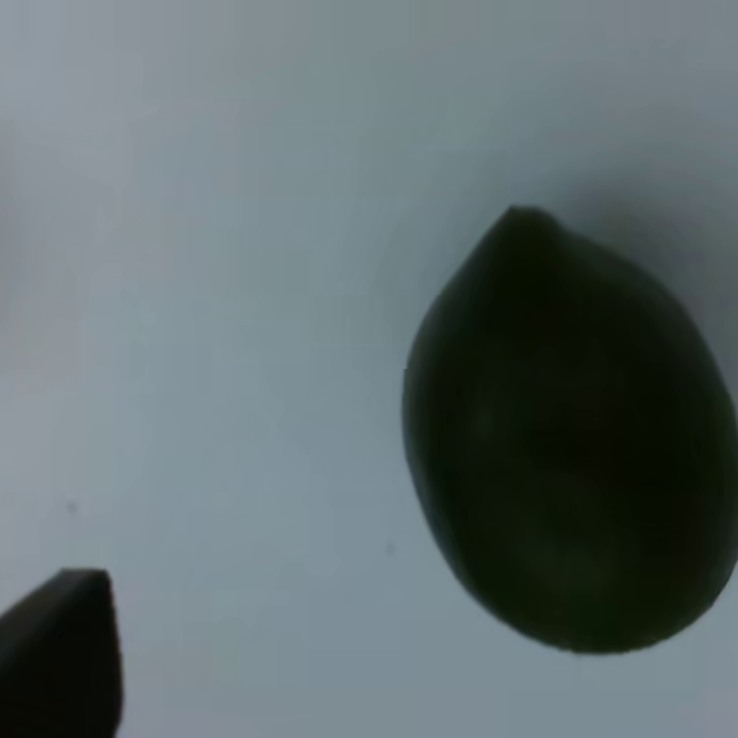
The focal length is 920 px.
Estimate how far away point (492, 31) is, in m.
0.177
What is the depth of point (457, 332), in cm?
16.2
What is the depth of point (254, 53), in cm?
18.6
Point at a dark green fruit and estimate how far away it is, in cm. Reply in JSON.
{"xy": [574, 452], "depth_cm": 14.6}
